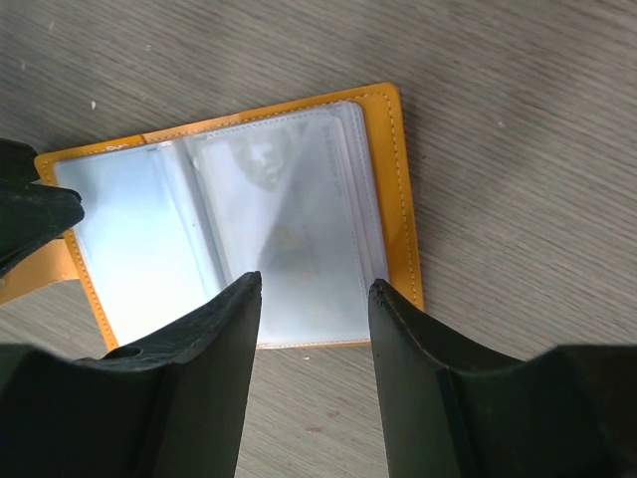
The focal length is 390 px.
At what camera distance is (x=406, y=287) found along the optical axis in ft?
0.51

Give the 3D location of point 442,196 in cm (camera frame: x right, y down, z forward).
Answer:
(4.5, -1.5, 14.3)

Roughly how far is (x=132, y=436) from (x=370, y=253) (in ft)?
0.34

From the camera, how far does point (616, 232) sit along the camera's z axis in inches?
5.27

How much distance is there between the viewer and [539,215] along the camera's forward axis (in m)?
0.14

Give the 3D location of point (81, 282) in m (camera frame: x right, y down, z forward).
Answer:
(-0.115, 0.021, 0.187)

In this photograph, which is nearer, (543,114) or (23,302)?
(543,114)

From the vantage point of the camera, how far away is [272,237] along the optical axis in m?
0.15

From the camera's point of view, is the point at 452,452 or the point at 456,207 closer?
the point at 452,452

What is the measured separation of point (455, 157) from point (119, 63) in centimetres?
13.5

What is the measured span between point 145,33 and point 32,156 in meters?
0.08

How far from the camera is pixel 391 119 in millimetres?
134

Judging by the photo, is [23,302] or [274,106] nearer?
[274,106]

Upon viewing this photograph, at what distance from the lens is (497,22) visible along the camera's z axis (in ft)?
0.40

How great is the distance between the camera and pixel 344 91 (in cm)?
13.7

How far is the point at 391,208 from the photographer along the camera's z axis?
0.468 ft

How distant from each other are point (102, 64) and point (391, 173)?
12.3 centimetres
